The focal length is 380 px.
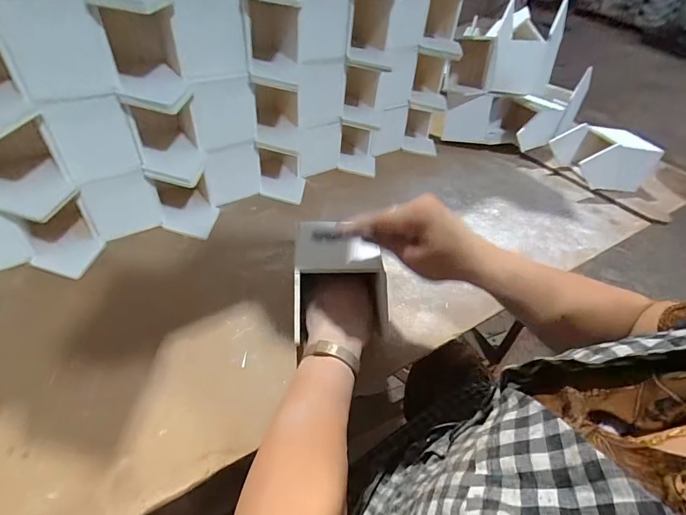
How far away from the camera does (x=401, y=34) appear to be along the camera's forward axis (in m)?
0.65

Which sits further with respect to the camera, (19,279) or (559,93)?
(559,93)

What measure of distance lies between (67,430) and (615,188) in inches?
34.18

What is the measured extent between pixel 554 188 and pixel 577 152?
4.06 inches

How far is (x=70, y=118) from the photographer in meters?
0.41

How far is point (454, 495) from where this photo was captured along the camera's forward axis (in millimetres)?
195

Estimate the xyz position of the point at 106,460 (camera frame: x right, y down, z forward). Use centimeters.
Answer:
(-20.2, 17.4, 32.7)

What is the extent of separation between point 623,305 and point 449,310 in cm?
17.8

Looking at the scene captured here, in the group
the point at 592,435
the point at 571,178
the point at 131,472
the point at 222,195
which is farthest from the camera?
the point at 571,178

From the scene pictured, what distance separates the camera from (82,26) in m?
0.37

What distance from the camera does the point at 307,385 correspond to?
0.31 metres

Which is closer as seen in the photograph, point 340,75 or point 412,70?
point 340,75

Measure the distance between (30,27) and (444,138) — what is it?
69.5cm

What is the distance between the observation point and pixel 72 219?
1.606 ft

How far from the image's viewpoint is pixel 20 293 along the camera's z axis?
0.45 meters

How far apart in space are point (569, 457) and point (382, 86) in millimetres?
712

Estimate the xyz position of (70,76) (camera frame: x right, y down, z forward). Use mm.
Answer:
(-280, -186, 393)

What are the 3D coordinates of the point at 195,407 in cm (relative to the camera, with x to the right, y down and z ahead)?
(-14.2, 14.5, 36.9)

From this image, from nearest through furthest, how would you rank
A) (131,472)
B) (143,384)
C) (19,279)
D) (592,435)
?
(592,435) < (131,472) < (143,384) < (19,279)

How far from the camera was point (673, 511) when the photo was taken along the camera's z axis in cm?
12.0

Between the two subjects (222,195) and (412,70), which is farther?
(412,70)

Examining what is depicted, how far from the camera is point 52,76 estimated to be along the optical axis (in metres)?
0.39

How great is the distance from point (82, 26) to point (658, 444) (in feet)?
1.76
